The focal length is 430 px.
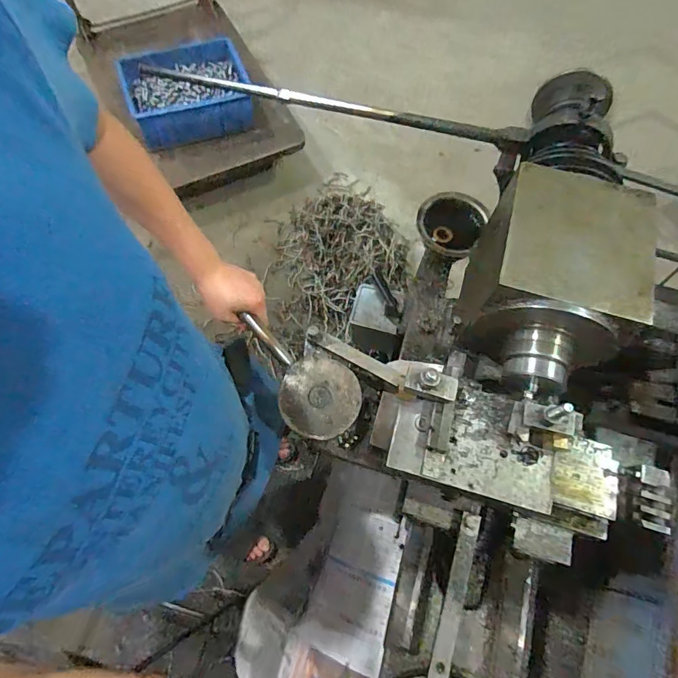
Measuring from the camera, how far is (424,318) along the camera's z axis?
2.502 ft

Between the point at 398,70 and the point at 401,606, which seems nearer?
the point at 401,606

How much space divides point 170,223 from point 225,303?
0.12 m

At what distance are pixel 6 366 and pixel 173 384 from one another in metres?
0.12

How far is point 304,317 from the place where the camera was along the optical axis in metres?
1.50

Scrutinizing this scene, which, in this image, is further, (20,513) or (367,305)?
(367,305)

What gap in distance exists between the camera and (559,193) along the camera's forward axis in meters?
0.48

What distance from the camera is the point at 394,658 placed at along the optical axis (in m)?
0.47

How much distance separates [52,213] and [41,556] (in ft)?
0.59

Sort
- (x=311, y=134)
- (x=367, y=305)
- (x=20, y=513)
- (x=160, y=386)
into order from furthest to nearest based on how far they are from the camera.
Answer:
(x=311, y=134) → (x=367, y=305) → (x=160, y=386) → (x=20, y=513)

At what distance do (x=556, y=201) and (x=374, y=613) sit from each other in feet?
1.80

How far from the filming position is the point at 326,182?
5.821 ft

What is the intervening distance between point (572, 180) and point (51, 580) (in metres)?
0.58

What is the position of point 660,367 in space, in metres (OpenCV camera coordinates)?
(0.476, 0.043, 0.632)

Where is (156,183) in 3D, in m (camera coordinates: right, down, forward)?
(-0.203, -0.172, 0.473)

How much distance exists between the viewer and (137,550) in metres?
0.32

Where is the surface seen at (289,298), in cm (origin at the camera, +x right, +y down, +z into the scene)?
(-17.9, -14.5, 154.9)

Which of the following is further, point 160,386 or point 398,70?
point 398,70

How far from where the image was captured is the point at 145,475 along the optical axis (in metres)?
0.29

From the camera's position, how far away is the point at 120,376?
0.26 meters

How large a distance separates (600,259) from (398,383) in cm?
25.4

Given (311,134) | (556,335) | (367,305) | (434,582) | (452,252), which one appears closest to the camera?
(556,335)

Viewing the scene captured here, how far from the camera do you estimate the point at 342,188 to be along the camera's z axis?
1.72 meters
